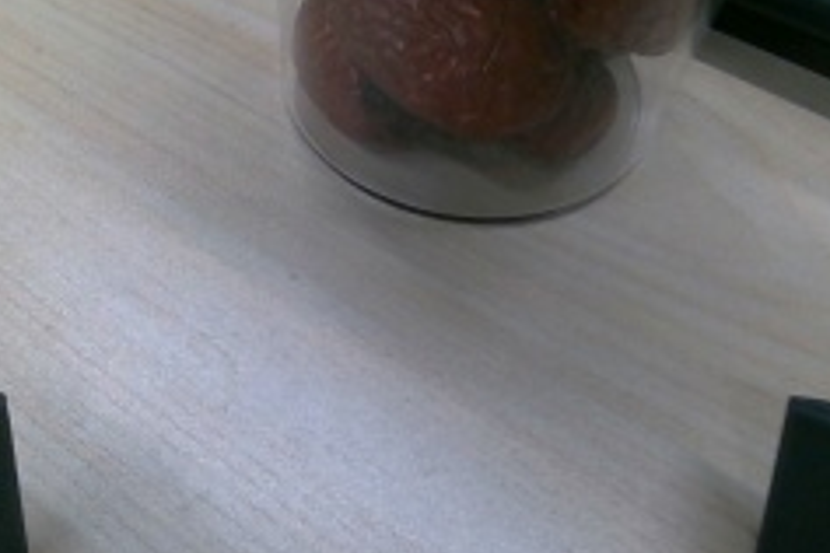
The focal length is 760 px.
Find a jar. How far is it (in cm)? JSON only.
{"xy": [485, 64], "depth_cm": 9.8}
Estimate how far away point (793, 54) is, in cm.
13.6
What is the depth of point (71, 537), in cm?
9.8
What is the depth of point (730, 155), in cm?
12.7
